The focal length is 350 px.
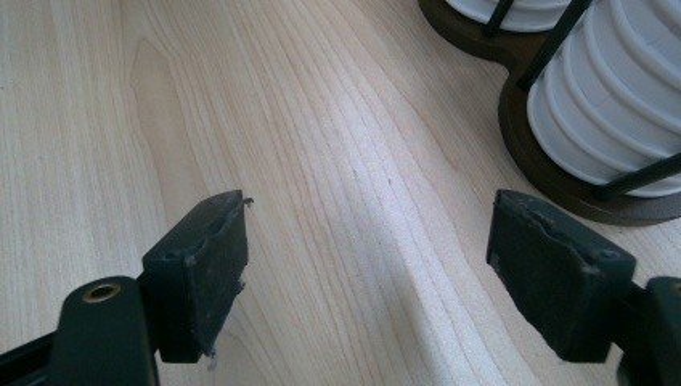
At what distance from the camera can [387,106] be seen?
188 millimetres

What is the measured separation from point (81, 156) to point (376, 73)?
16.1 cm

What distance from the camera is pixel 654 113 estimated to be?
11.7cm

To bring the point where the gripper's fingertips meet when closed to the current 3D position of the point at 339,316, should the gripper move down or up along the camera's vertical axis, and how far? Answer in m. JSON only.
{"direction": "down", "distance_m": 0.046}

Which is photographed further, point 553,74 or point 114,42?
point 114,42

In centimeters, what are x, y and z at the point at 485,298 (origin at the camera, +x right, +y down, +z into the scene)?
(6.4, 4.6, 15.1)

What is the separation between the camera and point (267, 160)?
0.577 feet

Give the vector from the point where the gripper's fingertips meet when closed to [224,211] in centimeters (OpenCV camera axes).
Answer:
(-3.7, -0.2, -2.8)

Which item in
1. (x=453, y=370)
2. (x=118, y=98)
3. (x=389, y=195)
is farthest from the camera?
(x=118, y=98)

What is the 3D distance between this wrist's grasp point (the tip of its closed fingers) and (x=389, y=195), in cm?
5.9

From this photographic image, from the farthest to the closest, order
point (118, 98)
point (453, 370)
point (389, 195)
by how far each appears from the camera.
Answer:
1. point (118, 98)
2. point (389, 195)
3. point (453, 370)

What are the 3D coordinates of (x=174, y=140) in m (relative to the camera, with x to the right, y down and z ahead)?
(-0.085, -0.027, 0.180)

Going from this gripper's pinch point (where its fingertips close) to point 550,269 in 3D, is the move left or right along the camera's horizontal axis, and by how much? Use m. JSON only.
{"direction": "right", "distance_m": 0.035}

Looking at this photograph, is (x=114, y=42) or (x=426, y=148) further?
(x=114, y=42)

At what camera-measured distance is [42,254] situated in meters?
0.157

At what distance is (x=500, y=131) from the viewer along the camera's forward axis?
183 millimetres

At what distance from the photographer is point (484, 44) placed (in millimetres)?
191

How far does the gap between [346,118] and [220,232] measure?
4.78 inches

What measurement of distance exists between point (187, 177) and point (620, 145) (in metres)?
0.188

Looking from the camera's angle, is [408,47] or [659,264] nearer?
[659,264]

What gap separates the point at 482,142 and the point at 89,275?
19.7cm

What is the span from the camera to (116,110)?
0.186m

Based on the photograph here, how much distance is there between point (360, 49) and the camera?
0.203 metres

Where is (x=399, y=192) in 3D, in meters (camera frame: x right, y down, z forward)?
(0.029, 0.000, 0.170)

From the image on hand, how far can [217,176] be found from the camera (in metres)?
0.172

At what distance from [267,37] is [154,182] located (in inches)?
4.13
